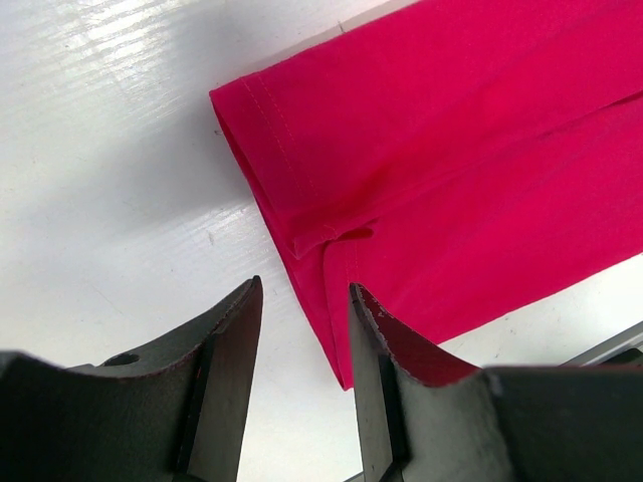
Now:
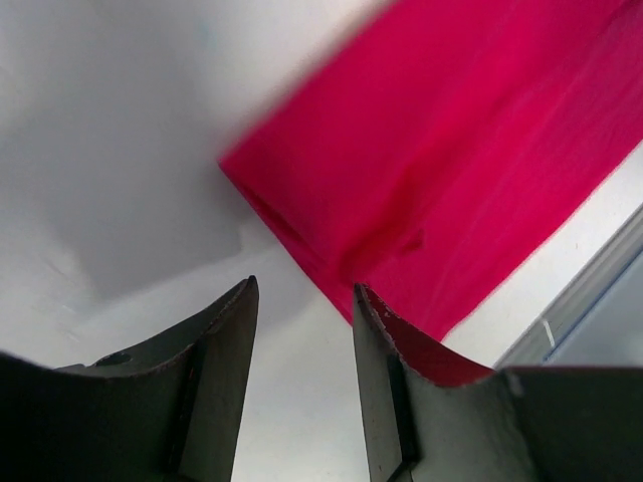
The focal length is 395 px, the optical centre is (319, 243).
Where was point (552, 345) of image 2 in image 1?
out of view
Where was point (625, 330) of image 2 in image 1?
out of view
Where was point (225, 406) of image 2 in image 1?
on the gripper
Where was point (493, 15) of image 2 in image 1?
out of view
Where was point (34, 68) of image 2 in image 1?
out of view
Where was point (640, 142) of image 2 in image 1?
out of view
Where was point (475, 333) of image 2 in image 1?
out of view
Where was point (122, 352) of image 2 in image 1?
on the gripper
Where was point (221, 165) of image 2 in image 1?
moved
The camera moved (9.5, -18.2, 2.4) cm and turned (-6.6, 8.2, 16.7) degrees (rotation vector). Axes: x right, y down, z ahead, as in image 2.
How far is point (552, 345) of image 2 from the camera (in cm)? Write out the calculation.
In image 1: out of view, so can't triangulate
Depth ≈ 41.3 cm
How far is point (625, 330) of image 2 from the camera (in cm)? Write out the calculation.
In image 1: out of view, so can't triangulate
Depth ≈ 53.2 cm
